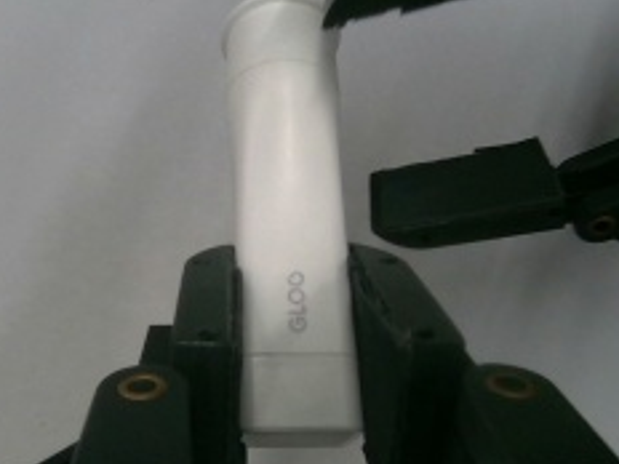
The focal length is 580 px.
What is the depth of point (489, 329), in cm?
18.9
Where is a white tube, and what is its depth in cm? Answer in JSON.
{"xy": [297, 380], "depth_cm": 8.1}
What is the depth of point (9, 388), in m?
0.180
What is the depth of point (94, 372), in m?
0.182
